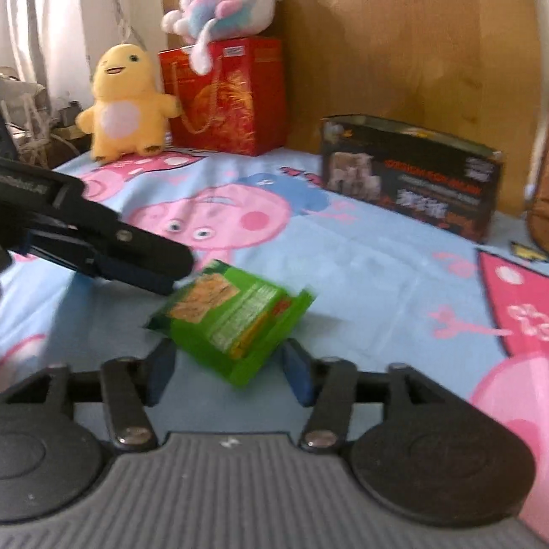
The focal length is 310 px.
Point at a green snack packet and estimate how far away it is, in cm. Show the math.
Location: (231, 316)
Edges: (195, 360), (257, 275)
Size in the image = √((257 - 195)² + (360 - 275)²) = 105 px
True size ≈ 5.8 cm
Depth = focal length × true size / size in the image = 310 × 5.8 / 105 = 17.1 cm
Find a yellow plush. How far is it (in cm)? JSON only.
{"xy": [125, 106], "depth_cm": 44.8}
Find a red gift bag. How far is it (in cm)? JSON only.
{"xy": [227, 93], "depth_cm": 42.8}
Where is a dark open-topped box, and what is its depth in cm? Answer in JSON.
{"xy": [409, 177], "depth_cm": 25.3}
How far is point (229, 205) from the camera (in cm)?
31.0
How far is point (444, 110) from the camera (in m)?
0.315
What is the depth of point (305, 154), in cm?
45.5
